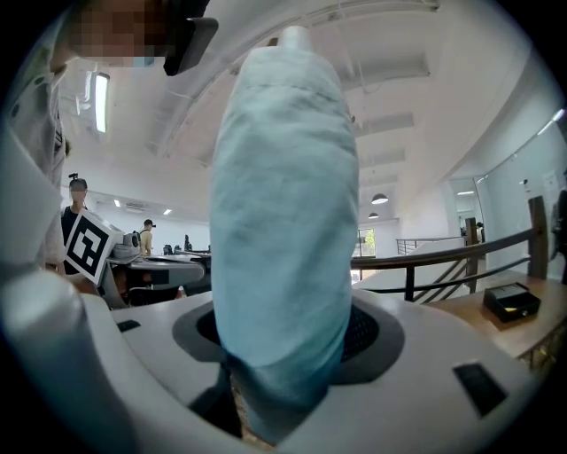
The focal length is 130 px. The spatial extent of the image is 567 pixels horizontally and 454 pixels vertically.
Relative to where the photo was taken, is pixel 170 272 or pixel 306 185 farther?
pixel 170 272

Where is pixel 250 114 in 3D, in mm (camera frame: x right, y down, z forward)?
(-19, -61, 61)

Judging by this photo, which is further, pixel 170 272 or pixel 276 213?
pixel 170 272

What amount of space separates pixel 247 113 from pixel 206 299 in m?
0.120

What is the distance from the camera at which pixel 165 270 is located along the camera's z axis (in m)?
0.130

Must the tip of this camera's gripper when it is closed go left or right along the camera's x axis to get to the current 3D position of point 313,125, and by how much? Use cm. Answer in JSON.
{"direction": "right", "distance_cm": 2.2}

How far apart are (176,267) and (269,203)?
0.168m

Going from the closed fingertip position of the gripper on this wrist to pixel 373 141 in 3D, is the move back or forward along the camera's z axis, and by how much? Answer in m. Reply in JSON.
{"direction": "forward", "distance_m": 3.037}

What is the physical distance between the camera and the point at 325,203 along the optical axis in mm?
62

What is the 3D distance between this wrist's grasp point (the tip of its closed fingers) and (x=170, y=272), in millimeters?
140

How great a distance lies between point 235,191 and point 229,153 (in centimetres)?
2.2

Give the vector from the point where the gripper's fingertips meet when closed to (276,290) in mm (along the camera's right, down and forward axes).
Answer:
(4, -23, -49)

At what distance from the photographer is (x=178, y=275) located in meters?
0.142

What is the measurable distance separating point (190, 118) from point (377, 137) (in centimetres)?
481.9

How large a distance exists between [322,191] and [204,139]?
412.5cm

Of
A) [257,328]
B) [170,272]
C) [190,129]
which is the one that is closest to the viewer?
[257,328]

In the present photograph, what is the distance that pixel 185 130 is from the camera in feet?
7.798

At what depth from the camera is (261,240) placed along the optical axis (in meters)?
0.061

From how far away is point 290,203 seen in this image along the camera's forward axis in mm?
61

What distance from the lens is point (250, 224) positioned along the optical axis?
0.061m

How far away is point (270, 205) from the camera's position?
6.1 centimetres

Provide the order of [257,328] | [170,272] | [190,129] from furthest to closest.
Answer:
[190,129]
[170,272]
[257,328]

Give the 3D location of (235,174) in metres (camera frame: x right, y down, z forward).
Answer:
(-0.024, -0.025, 0.062)

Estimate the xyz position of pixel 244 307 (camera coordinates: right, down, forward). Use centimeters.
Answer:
(-2.0, 4.0, 5.8)

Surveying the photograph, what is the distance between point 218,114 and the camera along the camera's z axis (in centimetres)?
224.6

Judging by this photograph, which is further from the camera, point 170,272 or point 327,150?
point 170,272

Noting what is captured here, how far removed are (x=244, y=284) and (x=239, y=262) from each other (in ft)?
0.036
